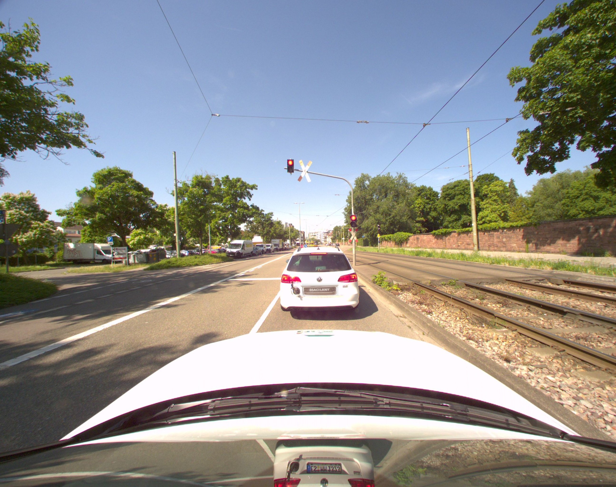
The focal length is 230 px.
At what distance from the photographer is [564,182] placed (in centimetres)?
5927

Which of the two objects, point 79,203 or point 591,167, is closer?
point 591,167

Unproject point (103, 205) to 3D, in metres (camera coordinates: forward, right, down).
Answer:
(21.99, -19.88, -3.45)

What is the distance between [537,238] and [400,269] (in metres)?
11.5

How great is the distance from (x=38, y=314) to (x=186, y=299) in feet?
11.3

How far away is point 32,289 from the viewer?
28.1 feet

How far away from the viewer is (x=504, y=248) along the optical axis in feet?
58.5

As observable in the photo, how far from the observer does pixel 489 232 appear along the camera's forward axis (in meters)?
19.2

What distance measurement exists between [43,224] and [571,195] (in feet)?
314

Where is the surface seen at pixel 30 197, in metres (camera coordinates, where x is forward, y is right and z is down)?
(29.56, -36.12, -5.62)

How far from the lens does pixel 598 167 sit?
10673mm

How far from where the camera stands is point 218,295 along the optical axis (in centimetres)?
700

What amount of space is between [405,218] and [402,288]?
151 ft

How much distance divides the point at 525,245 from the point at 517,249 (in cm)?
61

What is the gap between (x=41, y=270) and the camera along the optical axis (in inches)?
1017

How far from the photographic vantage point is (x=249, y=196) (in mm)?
35172

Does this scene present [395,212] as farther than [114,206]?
Yes

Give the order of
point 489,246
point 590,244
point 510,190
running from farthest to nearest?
point 510,190 → point 489,246 → point 590,244

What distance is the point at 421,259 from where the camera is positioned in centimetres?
1606

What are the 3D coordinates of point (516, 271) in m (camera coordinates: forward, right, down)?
(9.04, 8.01, 1.14)

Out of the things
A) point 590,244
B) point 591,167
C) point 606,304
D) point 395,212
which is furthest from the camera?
point 395,212

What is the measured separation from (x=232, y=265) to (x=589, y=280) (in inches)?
738
